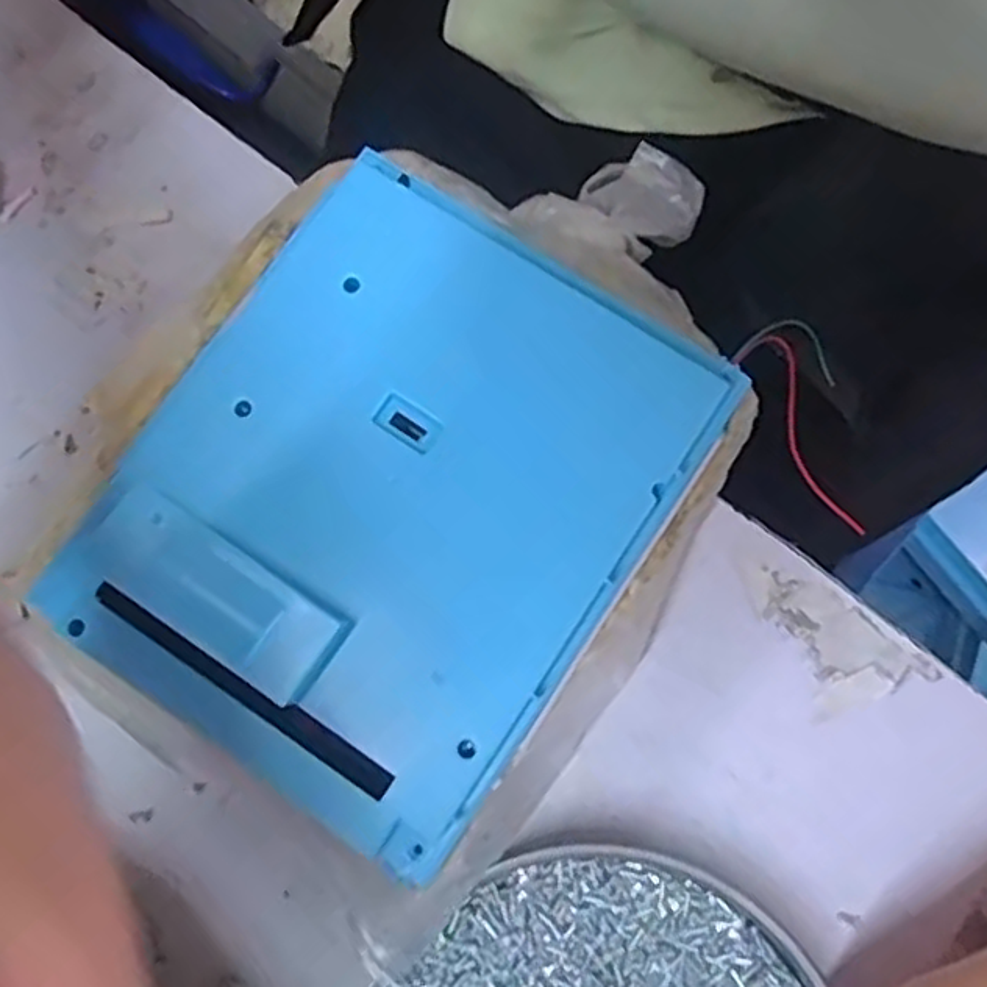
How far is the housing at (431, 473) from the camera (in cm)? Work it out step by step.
Edge pixels: (553, 263), (217, 748)
Actual size ≈ 15.1 cm
Apparent size = sqrt((553 - 217)^2 + (748 - 263)^2) = 590 px
Focal length ≈ 900 px
Depth = focal length * actual size / apparent size = 900 * 15.1 / 590 = 23.0 cm
